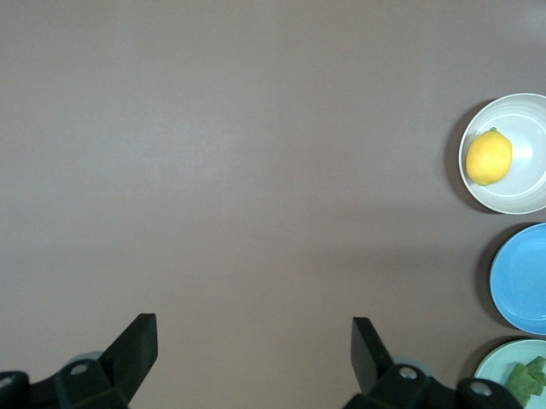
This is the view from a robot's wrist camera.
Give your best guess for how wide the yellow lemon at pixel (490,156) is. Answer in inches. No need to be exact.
It's about 3 inches across.
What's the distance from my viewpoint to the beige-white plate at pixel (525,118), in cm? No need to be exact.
Estimated at 55 centimeters.
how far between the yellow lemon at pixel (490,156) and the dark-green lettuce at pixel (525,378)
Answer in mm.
About 416 millimeters apart.
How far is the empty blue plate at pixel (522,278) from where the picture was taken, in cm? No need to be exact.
The depth is 58 centimeters.
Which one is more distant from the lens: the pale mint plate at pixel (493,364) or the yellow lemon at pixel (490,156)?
The farther one is the pale mint plate.
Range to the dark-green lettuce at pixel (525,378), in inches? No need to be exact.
About 23 inches from the camera.
